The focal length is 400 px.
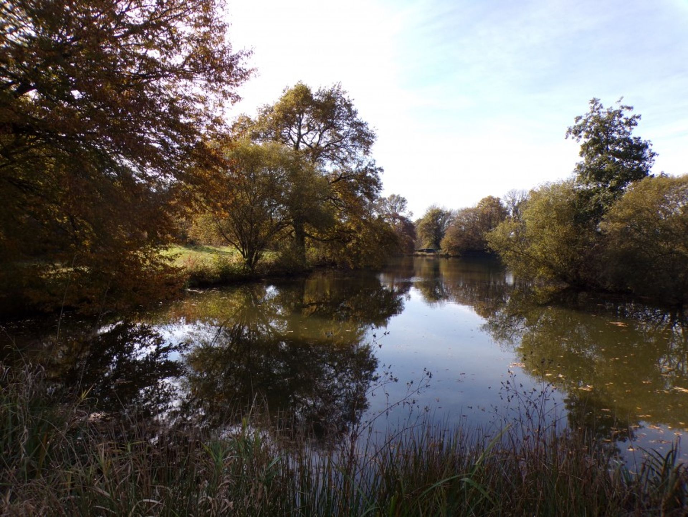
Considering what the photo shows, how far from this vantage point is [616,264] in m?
17.2

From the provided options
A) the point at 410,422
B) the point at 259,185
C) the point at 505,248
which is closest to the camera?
the point at 410,422

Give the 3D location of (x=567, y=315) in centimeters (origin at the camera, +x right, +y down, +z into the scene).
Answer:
(822, 209, 1452)

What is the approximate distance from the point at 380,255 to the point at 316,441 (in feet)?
73.5

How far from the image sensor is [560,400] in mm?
6426

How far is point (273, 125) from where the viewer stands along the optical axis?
26.3 meters

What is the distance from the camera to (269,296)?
17078 millimetres

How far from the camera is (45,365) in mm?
5543

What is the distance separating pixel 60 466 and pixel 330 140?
1068 inches

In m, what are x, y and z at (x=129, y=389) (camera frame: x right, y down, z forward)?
(-3.40, 2.09, 6.29)

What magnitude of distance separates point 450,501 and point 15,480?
8.92 ft

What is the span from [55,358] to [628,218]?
67.7 ft

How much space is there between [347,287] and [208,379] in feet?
50.0

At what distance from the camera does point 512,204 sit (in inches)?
2702

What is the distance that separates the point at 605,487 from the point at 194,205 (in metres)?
9.29

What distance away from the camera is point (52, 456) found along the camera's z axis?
319 cm

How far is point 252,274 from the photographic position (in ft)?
71.2

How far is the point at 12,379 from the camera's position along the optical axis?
4.03 m

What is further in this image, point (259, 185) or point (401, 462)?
point (259, 185)

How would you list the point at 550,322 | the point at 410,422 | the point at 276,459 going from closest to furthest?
1. the point at 276,459
2. the point at 410,422
3. the point at 550,322

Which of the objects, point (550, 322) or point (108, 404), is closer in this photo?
point (108, 404)

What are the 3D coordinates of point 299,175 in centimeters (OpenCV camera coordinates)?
(-239, -441, 2098)

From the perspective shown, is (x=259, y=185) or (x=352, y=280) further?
(x=352, y=280)
